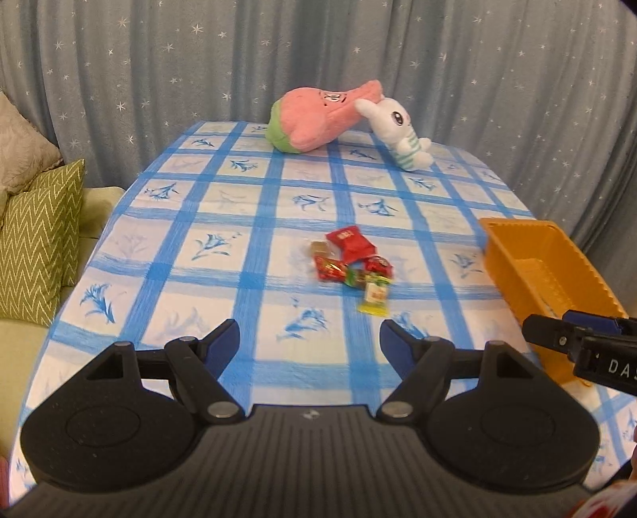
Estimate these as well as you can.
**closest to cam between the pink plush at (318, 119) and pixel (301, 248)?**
pixel (301, 248)

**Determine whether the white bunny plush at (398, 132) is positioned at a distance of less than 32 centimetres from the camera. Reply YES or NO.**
NO

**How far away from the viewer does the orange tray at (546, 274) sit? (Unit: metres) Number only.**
0.382

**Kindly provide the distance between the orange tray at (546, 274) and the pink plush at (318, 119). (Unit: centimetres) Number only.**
48.6

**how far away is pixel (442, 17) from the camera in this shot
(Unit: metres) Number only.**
0.506

